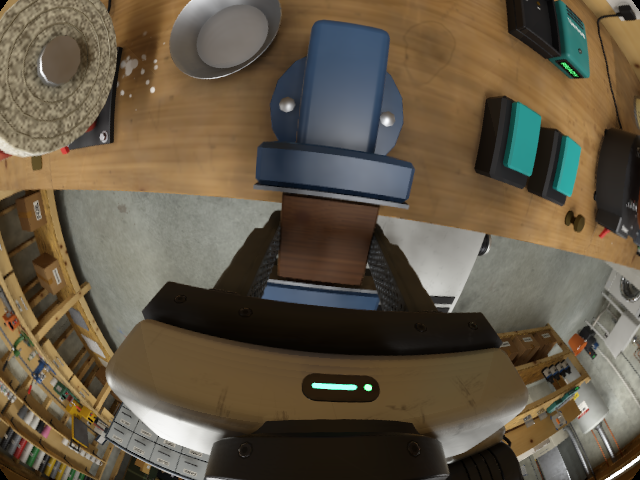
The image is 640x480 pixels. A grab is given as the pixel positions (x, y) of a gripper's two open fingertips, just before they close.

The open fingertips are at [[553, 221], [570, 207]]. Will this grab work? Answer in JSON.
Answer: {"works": false, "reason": "slips"}

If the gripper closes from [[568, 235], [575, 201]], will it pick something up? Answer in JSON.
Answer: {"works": true}

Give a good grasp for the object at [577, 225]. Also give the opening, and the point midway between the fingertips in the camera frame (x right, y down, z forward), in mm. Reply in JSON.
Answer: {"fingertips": [[566, 231], [575, 206]], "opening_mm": 54, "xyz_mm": [495, -41, 276]}

